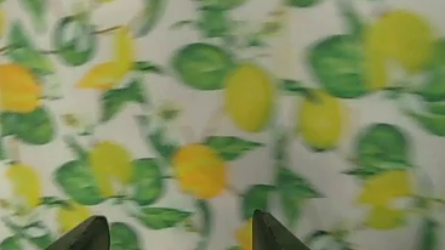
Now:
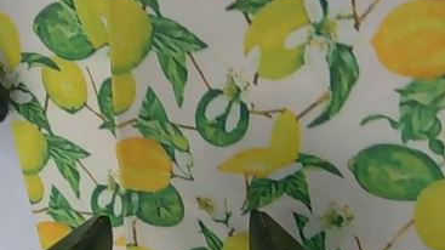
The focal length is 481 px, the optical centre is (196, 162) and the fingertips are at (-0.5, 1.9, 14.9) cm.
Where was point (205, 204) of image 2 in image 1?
[70, 120]
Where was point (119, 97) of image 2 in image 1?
out of view
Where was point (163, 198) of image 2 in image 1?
[36, 118]
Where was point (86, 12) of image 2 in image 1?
out of view
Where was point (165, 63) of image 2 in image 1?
out of view
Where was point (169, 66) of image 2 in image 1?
[27, 0]
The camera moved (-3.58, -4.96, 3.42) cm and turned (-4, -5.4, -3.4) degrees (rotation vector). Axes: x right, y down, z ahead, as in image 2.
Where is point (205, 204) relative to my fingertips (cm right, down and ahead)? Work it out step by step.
Match in image 1: (70, 120)
Lens distortion: small
With the camera's turn undone = (70, 120) rotated by (4, 5.4, 3.4) degrees = (120, 81)
Parallax in y = 81 - 204 = -123 px
Pixels from centre = 81 - 162 = -81 px
Depth = (focal length × move down - pixels from centre × move ahead) / parallax = (481 × (-4.96) - (-81) × 3.42) / (-123) = (-2385.76 - (-277.02)) / (-123) = -2108.74 / (-123) = 17.1 cm
Right of the camera = (x - centre x) × depth / focal length = (205 - 196) × 17.1 / 481 = 0.3 cm
Down from the camera = (y - centre y) × depth / focal length = (204 - 162) × 17.1 / 481 = 1.5 cm
From the fingertips = (right, down, depth) - fingertips = (0.3, 1.5, 17.1) - (-0.5, 1.9, 14.9) = (0.8, -0.4, 2.2) cm
Between the fingers? no
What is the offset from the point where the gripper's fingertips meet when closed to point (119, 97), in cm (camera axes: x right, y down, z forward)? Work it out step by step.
Match in image 1: out of view, so can't triangulate
Depth by eye ≈ 16.3 cm
Right of the camera = (x - centre x) × depth / focal length = (119 - 196) × 16.3 / 481 = -2.6 cm
Down from the camera = (y - centre y) × depth / focal length = (97 - 162) × 16.3 / 481 = -2.2 cm
From the fingertips = (right, down, depth) - fingertips = (-2.6, -2.2, 16.3) - (-0.5, 1.9, 14.9) = (-2.1, -4.1, 1.4) cm
Between the fingers? no
